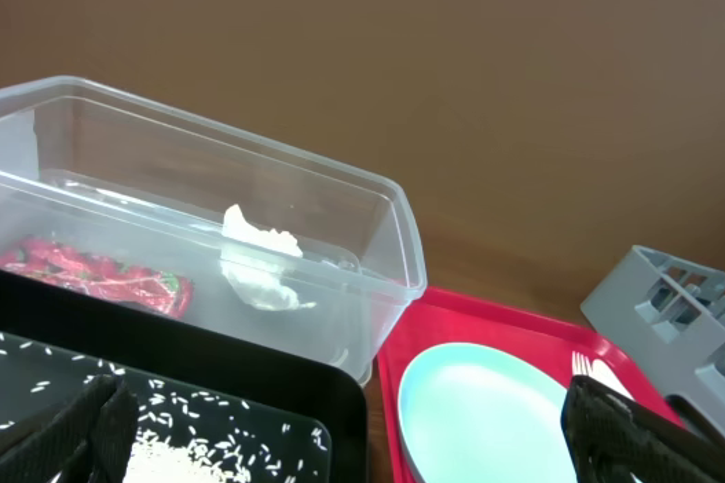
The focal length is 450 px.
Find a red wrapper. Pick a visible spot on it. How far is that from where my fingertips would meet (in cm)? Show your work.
Where the fingertips would meet: pixel (346, 398), depth ≈ 9.5 cm
Red wrapper: pixel (136, 286), depth ≈ 32.0 cm
Forward = object depth − fingertip depth = 32.0 − 9.5 = 22.5 cm
Right of the fingertips ≈ -15.3 cm
Down from the fingertips ≈ -0.1 cm
Distance = √(forward² + right² + down²) = √(22.5² + (-15.3)² + (-0.1)²) = 27.2 cm
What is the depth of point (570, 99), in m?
0.569
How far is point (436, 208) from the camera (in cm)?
64.2
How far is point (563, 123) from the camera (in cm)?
58.4
